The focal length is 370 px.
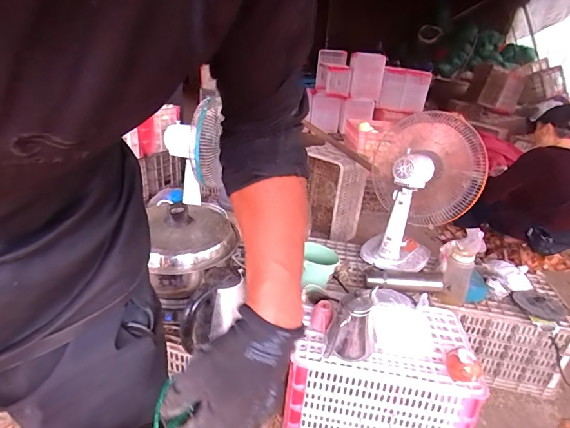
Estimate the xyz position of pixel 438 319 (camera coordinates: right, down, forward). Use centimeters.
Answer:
(48.9, 33.7, 117.7)

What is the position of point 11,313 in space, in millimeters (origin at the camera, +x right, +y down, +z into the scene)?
(-217, 79, 293)

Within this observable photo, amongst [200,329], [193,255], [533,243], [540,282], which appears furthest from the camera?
[533,243]

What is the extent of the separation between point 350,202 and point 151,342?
1627 mm

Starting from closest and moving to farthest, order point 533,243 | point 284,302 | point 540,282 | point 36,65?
1. point 36,65
2. point 284,302
3. point 540,282
4. point 533,243

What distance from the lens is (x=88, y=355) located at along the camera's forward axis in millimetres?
361

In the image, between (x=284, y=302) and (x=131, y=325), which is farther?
(x=131, y=325)

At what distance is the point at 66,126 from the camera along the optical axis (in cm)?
19.0

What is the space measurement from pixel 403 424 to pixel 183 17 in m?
1.13

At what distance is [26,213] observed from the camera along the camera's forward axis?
24.8cm

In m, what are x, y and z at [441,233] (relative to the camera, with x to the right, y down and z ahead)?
(1.009, 0.123, 2.379)

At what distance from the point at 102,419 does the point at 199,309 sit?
0.52 meters

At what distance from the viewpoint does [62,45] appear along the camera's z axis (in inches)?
6.55

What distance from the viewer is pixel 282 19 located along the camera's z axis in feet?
0.83

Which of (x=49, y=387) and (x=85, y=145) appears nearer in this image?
(x=85, y=145)

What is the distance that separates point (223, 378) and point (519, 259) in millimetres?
2200

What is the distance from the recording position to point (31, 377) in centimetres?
35.5

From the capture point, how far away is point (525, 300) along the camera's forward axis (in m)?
1.25

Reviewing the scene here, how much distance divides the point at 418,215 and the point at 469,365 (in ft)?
2.53

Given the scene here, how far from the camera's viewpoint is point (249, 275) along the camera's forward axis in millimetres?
335

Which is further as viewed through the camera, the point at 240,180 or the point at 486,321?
the point at 486,321

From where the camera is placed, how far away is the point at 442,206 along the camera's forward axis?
4.800 ft

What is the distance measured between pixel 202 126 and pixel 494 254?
1.86 m
